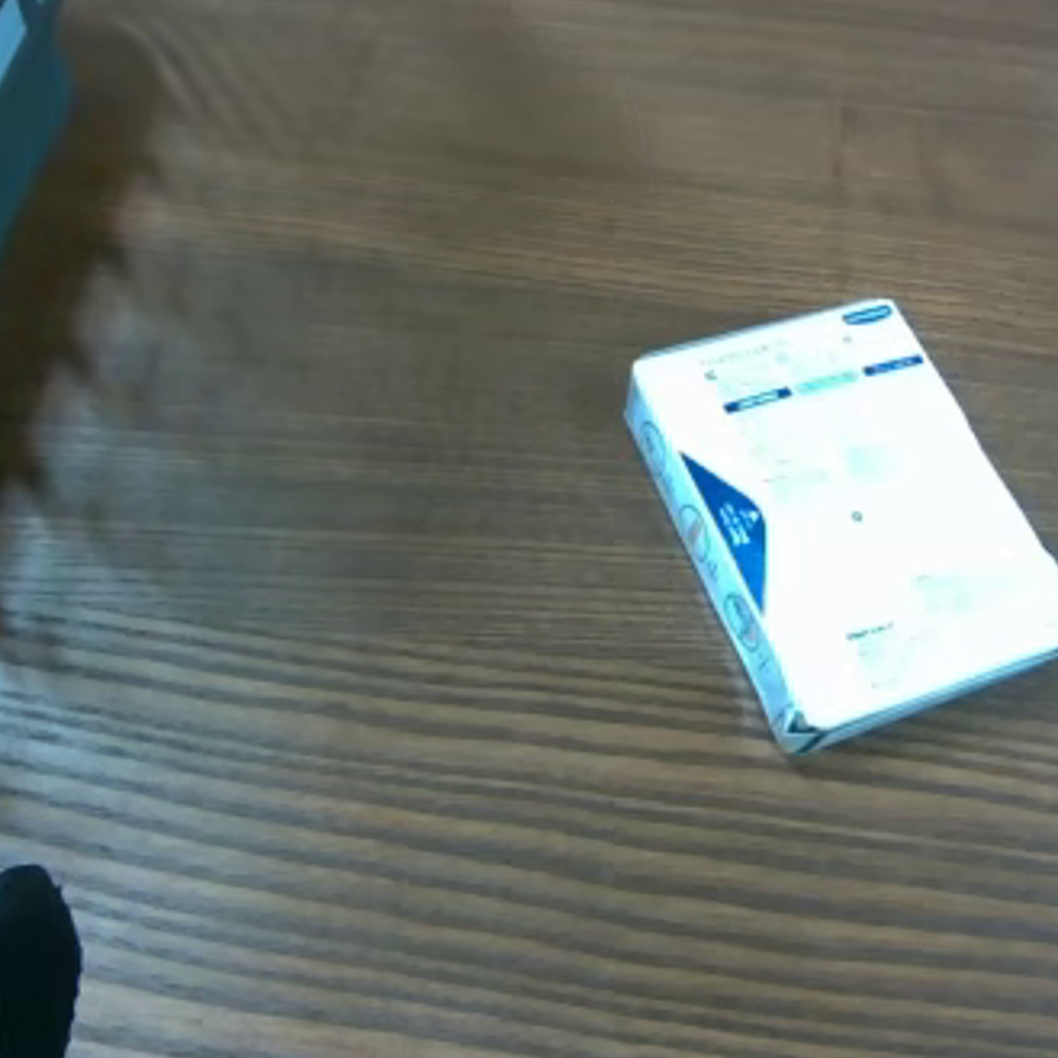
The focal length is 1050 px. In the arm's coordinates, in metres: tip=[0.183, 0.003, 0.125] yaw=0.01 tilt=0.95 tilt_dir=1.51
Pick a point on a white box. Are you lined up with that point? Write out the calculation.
White box: pixel (889, 586)
Spot straight below the gripper: (542, 1028)
Gap right in the image ≈ 0.077 m
Gap up in the image ≈ 0.097 m
Image right, in the arm's axes = (cos(yaw), sin(yaw)) = (cos(0.01), sin(0.01)) = (1.000, 0.010)
Image up, in the arm's axes = (-sin(yaw), cos(yaw)) = (-0.010, 1.000)
Move = gap right · image right + gap up · image up = 0.077 · (1.000, 0.010) + 0.097 · (-0.010, 1.000) = (0.076, 0.098) m
New position = tip + move = (0.183, 0.003) + (0.076, 0.098) = (0.259, 0.101) m
Length of the move = √(0.076² + 0.098²) = 0.124 m
Lined up (within 0.02 m)? 0.124 ≥ 0.02, so no
